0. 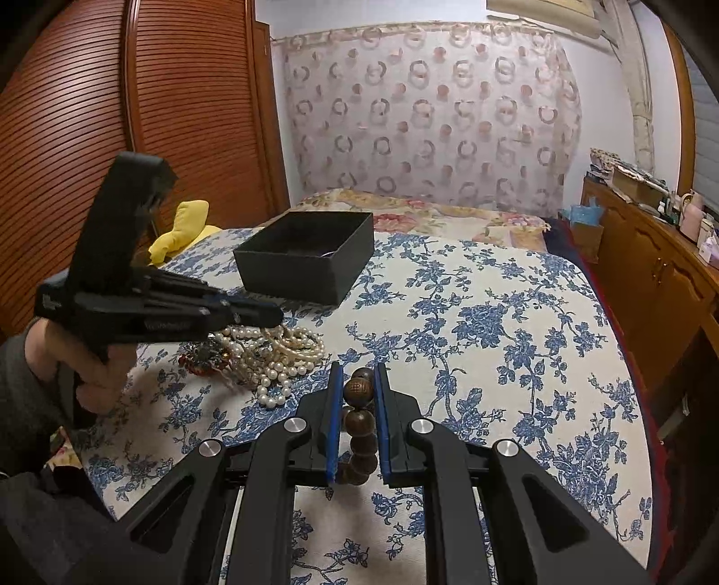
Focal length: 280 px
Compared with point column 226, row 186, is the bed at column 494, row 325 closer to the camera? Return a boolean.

True

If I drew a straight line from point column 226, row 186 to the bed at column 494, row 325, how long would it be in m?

I'd say 1.248m.

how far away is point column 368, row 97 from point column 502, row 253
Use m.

Roughly 2.011m.

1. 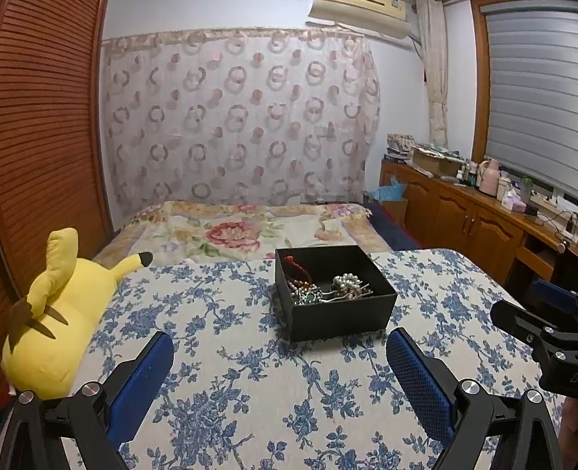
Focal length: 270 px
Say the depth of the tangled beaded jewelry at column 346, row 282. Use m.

Maybe 0.340m.

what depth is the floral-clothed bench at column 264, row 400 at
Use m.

Looks like 0.218m.

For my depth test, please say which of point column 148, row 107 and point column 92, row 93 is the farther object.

Point column 148, row 107 is the more distant one.

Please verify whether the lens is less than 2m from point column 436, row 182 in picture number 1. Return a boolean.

True

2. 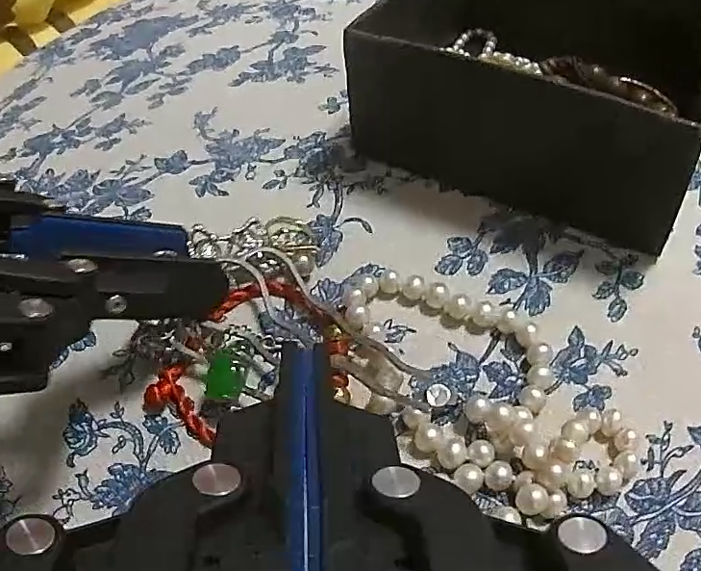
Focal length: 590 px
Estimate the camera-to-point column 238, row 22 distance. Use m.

The camera is 0.335m from point column 238, row 22.

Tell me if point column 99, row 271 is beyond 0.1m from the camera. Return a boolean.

True

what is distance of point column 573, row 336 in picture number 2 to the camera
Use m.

It's about 0.176m away.

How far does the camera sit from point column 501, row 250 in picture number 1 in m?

1.106m from the camera.

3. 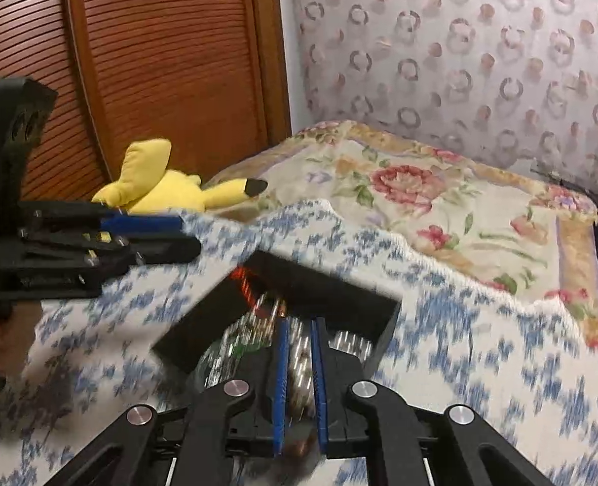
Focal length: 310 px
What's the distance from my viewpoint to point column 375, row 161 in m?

Approximately 1.169m.

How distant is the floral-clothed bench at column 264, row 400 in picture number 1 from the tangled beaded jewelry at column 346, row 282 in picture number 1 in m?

Roughly 0.184m.

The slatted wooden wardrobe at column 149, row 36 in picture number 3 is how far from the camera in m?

Its depth is about 0.718m.

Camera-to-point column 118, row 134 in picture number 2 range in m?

Its depth is about 0.263m.

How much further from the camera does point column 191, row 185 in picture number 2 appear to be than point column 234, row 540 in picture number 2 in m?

The gap is 0.162m.

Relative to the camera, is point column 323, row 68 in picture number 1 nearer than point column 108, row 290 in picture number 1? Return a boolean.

False

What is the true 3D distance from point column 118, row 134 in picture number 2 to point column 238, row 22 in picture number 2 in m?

approx 0.123m

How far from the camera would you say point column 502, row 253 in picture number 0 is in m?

Somewhere near 0.350m.

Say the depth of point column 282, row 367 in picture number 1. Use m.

Depth: 0.258m.

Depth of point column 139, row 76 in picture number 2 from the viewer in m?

Point column 139, row 76 in picture number 2 sits about 0.299m away.

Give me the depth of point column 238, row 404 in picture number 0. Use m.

0.195m from the camera.

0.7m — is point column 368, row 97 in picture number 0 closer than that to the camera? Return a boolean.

False

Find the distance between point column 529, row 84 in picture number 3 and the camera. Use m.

That's 1.249m.

